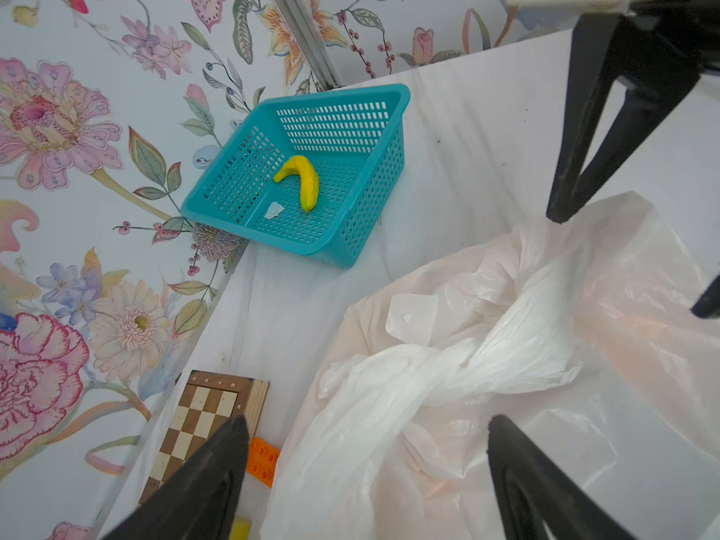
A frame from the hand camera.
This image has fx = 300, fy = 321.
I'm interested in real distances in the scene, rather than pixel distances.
how far away is the spot at (144, 425) from the spot at (229, 105)
Round it.
54 cm
How far is the spot at (184, 380) from where the picture was taken? Round it.
48 cm
Compute the depth of the spot at (34, 143) in camera coordinates. Round it.
38 cm
between the spot at (229, 105) and the spot at (285, 372) which is further from camera
the spot at (229, 105)
Is the spot at (144, 425) farther from the camera than the spot at (366, 222)? True or false?
true
Tell me the distance from the viewpoint to the spot at (78, 300). Round it.
43 cm
Distance between the spot at (78, 300) and the spot at (285, 372) please
Round it.
30 cm
